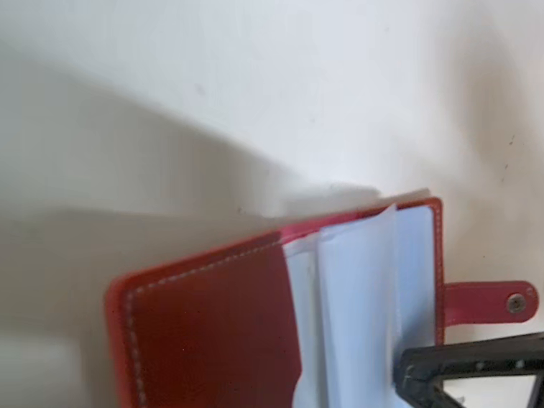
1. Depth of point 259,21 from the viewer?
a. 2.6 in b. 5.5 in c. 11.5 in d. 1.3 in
b
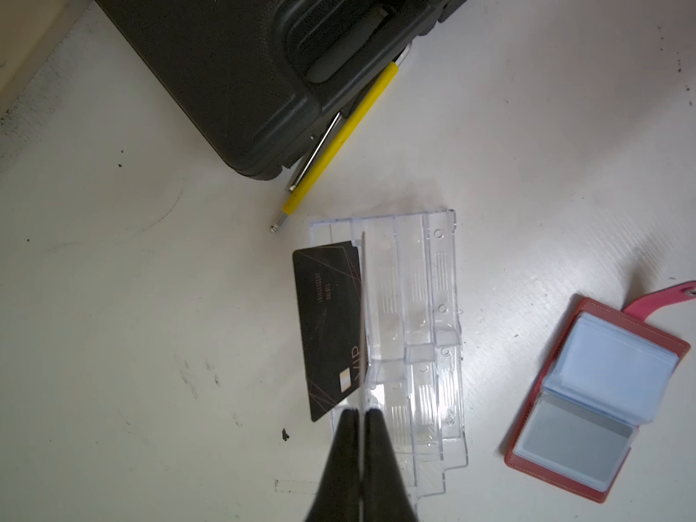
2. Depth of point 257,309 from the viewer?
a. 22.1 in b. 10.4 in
b
